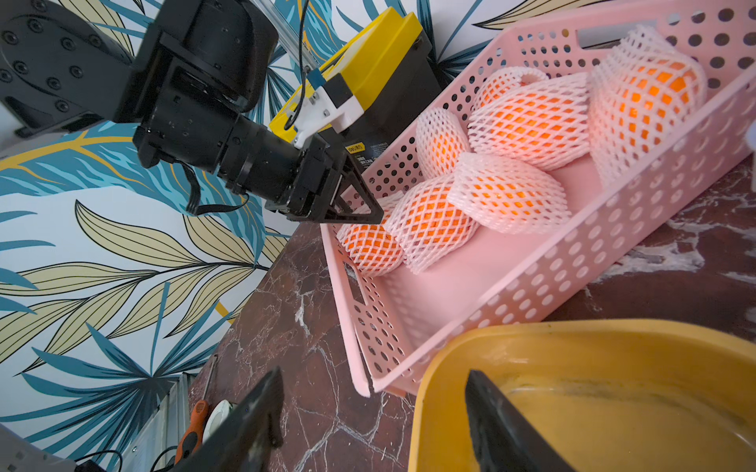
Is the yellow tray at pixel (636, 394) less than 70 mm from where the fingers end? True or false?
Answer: False
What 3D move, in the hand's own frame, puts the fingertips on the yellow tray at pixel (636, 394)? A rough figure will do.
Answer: Move the gripper 15 cm right, 6 cm down and 4 cm forward.
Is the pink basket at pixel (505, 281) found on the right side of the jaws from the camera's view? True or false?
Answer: True
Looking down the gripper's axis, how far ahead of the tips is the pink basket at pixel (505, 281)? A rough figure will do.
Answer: It's 7 cm.
